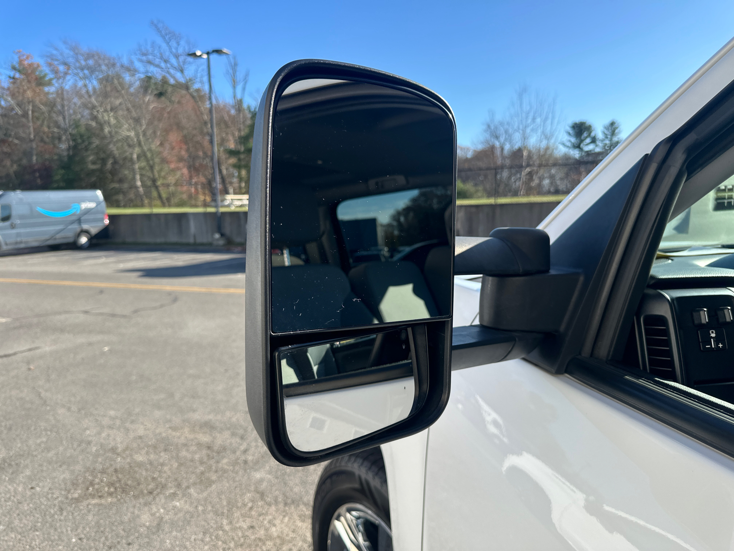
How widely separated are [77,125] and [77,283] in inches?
1330

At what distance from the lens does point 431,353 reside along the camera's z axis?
1085 millimetres

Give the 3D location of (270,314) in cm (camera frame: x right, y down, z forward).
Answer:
(-15, 6, 82)

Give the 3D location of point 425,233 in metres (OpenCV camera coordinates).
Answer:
(0.11, -0.08, 1.03)

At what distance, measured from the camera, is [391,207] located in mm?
988

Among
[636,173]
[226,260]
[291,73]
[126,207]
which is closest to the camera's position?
[291,73]

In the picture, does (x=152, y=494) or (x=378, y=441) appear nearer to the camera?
(x=378, y=441)

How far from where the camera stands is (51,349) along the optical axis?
6566 mm

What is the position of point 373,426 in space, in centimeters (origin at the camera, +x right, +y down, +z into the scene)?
(1, 30, 107)

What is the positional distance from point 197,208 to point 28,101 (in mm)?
27856

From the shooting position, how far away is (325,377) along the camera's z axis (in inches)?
40.3

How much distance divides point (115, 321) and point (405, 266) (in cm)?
814

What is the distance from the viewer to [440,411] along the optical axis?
3.45 ft

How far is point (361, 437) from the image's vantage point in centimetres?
104

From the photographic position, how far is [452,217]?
42.6 inches

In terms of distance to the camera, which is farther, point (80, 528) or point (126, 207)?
point (126, 207)

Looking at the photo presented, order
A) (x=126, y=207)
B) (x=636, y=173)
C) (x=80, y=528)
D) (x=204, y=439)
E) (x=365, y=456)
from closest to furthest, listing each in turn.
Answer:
(x=636, y=173)
(x=365, y=456)
(x=80, y=528)
(x=204, y=439)
(x=126, y=207)

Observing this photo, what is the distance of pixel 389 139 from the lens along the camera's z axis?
1.01 m

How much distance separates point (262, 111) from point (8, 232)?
23893mm

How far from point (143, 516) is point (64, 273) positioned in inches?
528

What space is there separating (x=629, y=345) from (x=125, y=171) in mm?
43987

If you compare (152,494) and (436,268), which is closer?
(436,268)

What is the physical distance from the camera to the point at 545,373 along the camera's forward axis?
3.85 feet
